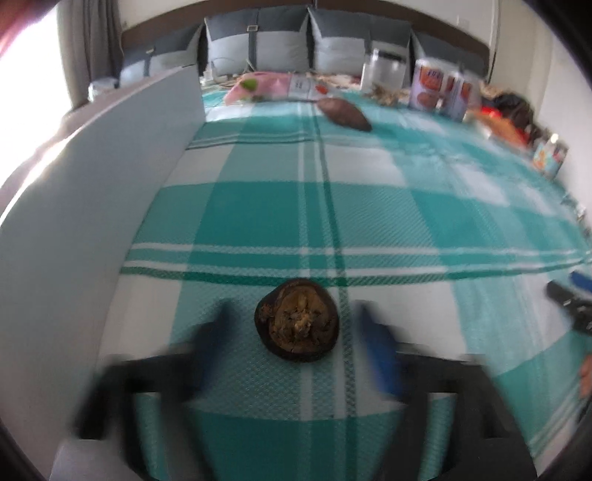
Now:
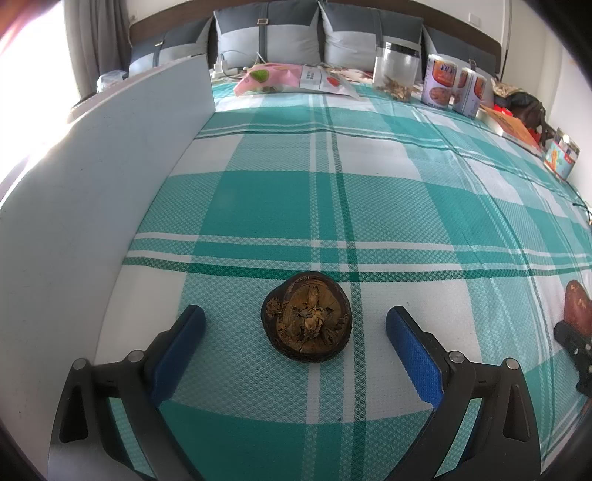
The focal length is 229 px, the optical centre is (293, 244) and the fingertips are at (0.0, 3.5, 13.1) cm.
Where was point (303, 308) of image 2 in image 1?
[293, 311]
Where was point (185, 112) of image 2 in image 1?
[177, 123]
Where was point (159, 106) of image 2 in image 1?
[152, 118]
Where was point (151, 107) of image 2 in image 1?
[144, 119]
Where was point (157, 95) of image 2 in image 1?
[149, 107]
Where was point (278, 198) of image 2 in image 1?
[268, 208]
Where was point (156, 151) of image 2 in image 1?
[149, 162]
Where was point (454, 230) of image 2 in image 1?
[439, 233]
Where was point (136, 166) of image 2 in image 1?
[131, 178]
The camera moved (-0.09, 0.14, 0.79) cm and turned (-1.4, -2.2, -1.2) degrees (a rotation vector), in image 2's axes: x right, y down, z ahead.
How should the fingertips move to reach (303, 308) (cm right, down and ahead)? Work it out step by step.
Same point in image 1: (293, 311)
Lens distortion: small
With the camera's turn undone = (293, 311) rotated by (1.4, 2.2, 1.2) degrees = (300, 305)
Disparity in x = 300 - 303 = -3 px, too small to triangulate
Estimated depth ≈ 9.4 cm
Right of the camera = (x - centre x) * depth / focal length = (303 - 293) * 9.4 / 229 = 0.4 cm
Down from the camera = (y - centre y) * depth / focal length = (308 - 244) * 9.4 / 229 = 2.6 cm
From the fingertips = (right, down, depth) - fingertips = (0.4, 2.6, 9.4) - (0.0, 3.5, 13.1) = (0.4, -0.9, -3.7) cm
Between the fingers? maybe
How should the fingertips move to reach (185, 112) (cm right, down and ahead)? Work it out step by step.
Same point in image 1: (177, 123)
Lens distortion: too large to triangulate
Estimated depth ≈ 20.7 cm
Right of the camera ≈ -12.2 cm
Down from the camera ≈ -15.0 cm
From the fingertips = (right, down, depth) - fingertips = (-12.2, -15.0, 20.7) - (0.0, 3.5, 13.1) = (-12.2, -18.5, 7.6) cm
Between the fingers? no
